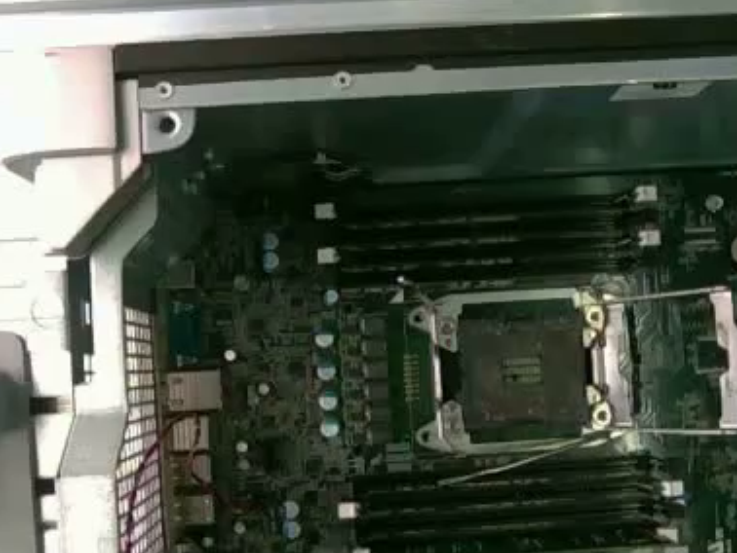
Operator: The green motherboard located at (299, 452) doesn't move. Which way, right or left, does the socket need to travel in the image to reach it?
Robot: Left.
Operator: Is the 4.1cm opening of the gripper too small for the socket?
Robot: Yes.
